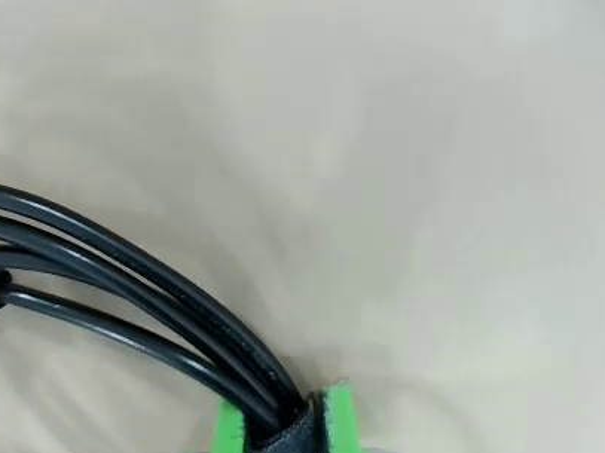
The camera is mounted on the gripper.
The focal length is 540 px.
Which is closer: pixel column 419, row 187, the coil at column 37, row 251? the coil at column 37, row 251
